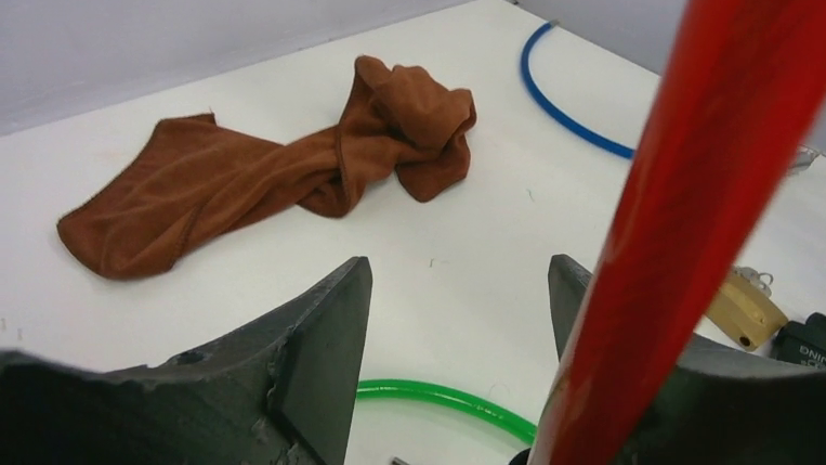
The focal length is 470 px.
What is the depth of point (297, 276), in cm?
38.3
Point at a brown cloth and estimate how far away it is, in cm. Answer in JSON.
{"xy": [211, 178], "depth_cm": 43.4}
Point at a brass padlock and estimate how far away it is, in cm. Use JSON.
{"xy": [744, 312], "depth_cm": 38.6}
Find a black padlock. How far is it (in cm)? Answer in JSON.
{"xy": [808, 345], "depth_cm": 35.7}
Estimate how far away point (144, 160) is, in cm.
45.2
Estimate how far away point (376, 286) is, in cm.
38.6
